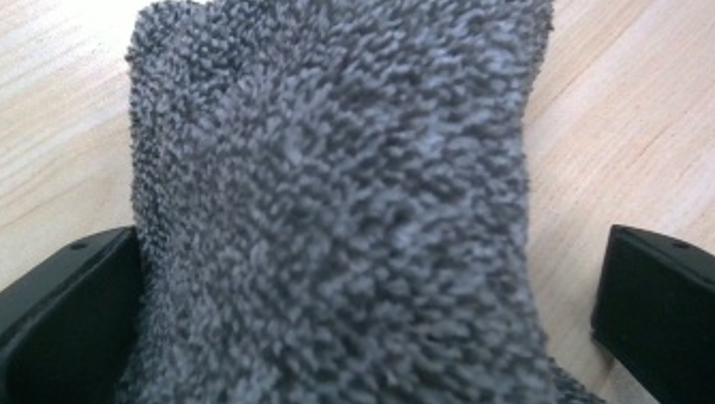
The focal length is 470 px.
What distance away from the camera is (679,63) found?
140 millimetres

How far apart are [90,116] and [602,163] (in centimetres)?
13.5

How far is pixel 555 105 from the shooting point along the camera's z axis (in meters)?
0.131

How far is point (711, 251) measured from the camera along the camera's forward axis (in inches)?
4.47

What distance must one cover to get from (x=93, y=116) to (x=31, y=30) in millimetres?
41

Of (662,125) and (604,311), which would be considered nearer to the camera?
(604,311)

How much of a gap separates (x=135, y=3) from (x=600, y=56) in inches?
5.51

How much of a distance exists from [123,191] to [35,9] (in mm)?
74

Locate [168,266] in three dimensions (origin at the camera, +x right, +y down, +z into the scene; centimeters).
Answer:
(-3.3, 1.1, 7.9)

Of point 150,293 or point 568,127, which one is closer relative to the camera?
point 150,293

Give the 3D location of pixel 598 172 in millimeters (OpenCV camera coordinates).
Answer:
(61, -7, 122)

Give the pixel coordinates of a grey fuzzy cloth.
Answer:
[330,204]

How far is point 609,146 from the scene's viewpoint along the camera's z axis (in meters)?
0.125

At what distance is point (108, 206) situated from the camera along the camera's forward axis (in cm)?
10.9

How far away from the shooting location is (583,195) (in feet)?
0.388

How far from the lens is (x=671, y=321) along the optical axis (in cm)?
7.4

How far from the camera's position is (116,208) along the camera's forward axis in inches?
4.29

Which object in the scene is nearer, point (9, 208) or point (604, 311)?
point (604, 311)
